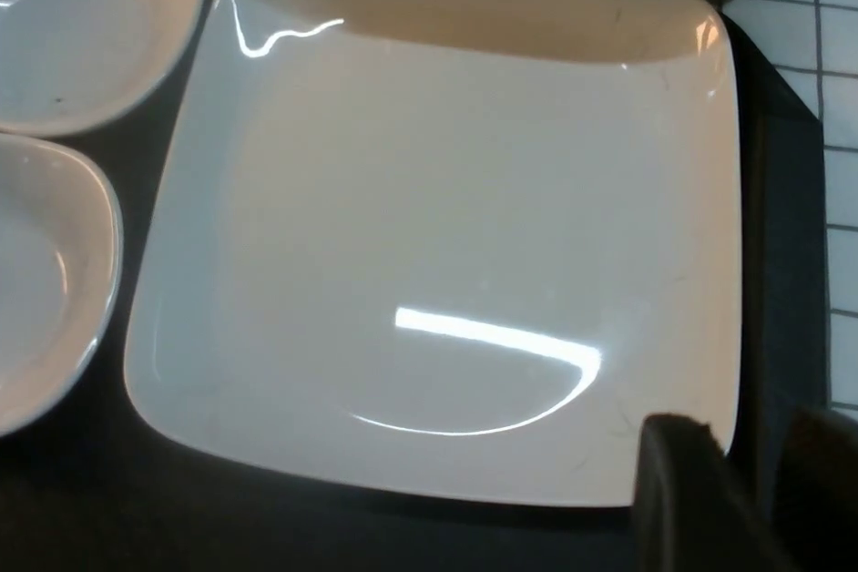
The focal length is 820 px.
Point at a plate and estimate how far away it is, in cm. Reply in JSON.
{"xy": [438, 286], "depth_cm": 35.1}
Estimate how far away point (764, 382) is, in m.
0.32
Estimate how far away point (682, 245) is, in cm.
35.9
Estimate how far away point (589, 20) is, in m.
0.38
